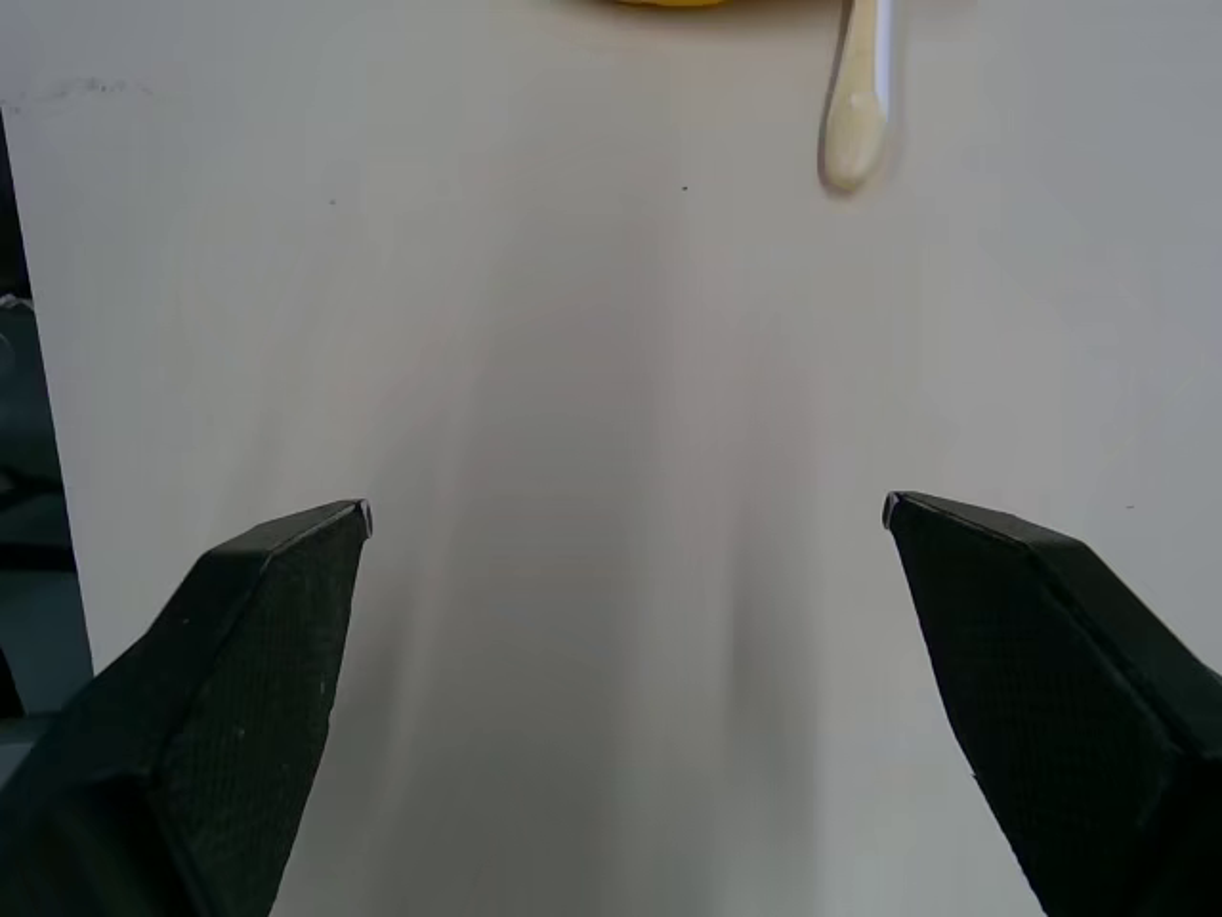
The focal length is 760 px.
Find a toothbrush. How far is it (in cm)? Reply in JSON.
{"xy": [858, 117], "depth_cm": 22.3}
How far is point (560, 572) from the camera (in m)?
0.19
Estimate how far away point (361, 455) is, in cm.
20.1
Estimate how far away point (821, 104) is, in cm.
23.3
